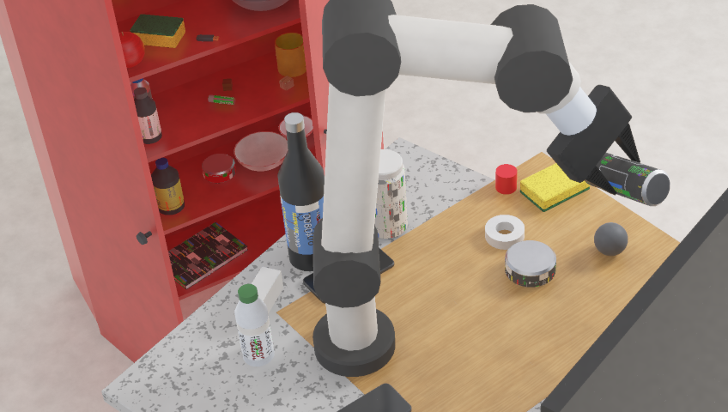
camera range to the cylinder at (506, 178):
2.3 metres
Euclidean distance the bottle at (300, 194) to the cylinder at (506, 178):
0.4 metres
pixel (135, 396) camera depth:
2.0 metres
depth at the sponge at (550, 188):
2.3 metres
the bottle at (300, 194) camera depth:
2.1 metres
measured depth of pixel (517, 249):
2.2 metres
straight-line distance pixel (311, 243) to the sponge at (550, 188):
0.4 metres
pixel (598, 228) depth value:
2.2 metres
